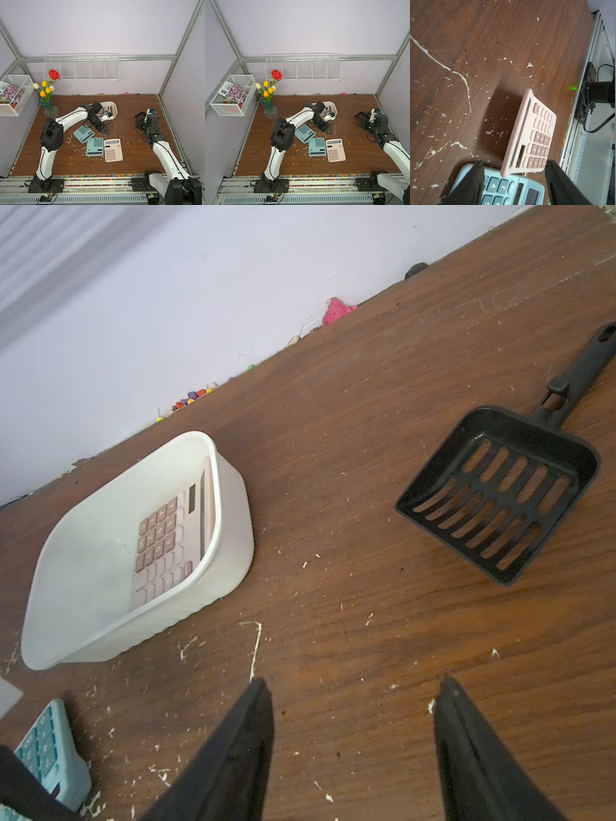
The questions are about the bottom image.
1. Is the separation between the boxed pink calculator seen at (168, 535) and the tool tip below 65 cm? (yes/no)
Yes
2. Compute the lateral displacement of the black slotted scoop seen at (501, 493) from the center of the fingertips. Measure in centimetres.
11.4 cm to the right
